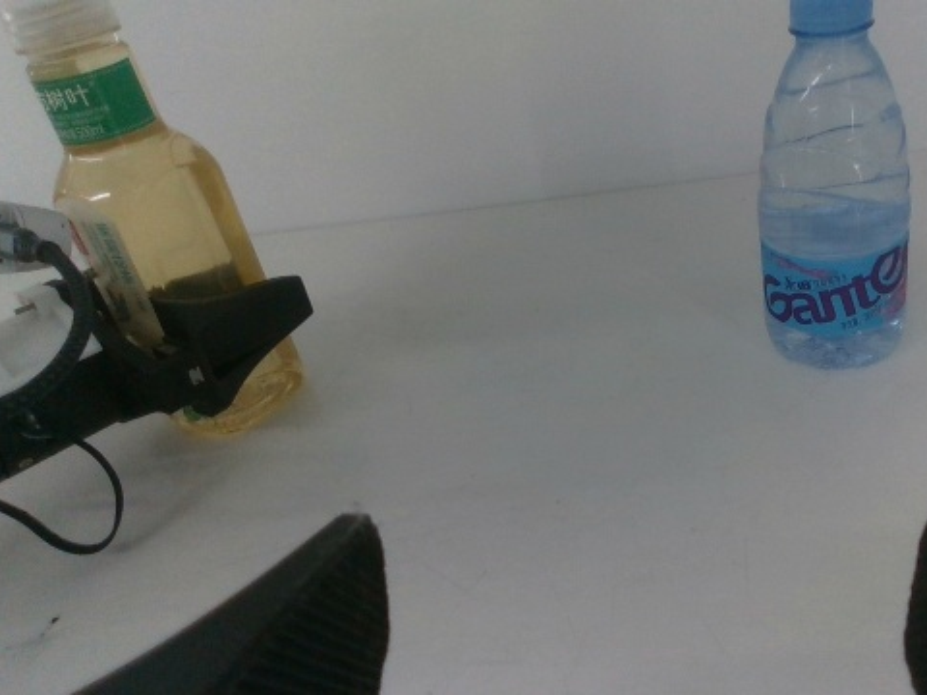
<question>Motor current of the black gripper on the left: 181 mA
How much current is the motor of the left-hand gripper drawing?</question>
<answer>181 mA</answer>
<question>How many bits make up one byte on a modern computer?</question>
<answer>Eight bits</answer>
<question>Do you know how far the fingertips are from the tea bottle located at (x=147, y=232)? Give it in millimetres. Return JSON.</question>
<answer>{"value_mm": 333}</answer>
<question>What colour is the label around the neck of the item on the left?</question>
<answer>The label around its neck is green.</answer>
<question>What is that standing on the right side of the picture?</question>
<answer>A plastic water bottle</answer>
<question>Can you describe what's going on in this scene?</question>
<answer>A black robotic gripper on the left is holding a tilted bottle of yellowish liquid over a white surface. A clear water bottle with a blue cap stands on the right. The dark fingers of another gripper show at the bottom and right edges.</answer>
